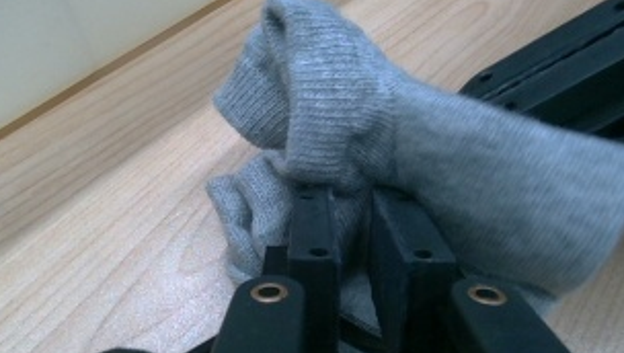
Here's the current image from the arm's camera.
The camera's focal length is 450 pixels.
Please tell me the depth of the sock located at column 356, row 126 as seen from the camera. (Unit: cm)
8.6 cm

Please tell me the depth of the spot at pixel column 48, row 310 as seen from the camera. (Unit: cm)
11.3 cm

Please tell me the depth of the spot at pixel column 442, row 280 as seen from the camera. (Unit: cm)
6.9 cm

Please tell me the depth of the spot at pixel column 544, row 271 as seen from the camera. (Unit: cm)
7.3 cm

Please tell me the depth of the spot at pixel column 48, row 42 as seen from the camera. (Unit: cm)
14.4 cm

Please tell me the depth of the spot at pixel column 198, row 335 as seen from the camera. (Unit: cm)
10.8 cm

